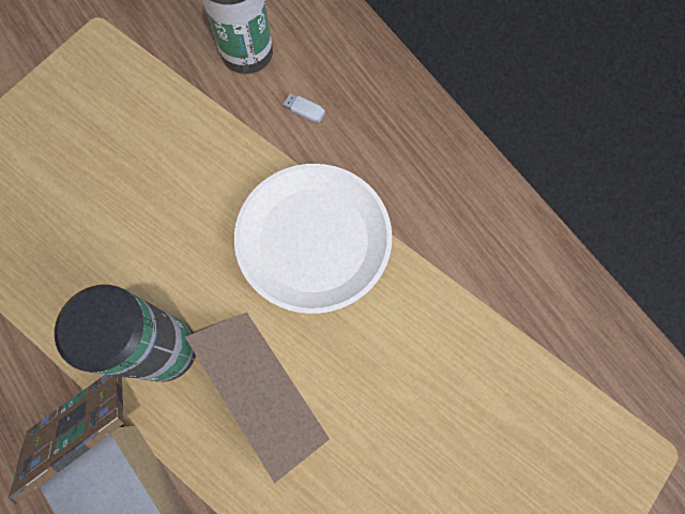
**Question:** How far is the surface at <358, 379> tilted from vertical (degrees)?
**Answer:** 90

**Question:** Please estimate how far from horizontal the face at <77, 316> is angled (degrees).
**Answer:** 0

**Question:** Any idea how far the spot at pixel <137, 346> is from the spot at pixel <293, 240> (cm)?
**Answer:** 18.4

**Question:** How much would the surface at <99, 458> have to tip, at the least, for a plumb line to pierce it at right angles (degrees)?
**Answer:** 0

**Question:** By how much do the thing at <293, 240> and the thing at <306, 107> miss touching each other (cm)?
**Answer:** 5.3

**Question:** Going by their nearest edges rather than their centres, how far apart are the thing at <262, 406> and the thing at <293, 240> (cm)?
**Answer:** 2.4

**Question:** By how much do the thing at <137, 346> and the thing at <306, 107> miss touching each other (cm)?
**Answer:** 22.3

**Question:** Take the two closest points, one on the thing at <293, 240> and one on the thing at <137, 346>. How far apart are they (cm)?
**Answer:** 6.2

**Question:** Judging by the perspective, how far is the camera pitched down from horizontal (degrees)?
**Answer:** 74

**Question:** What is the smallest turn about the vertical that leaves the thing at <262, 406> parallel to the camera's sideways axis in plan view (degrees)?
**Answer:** 55

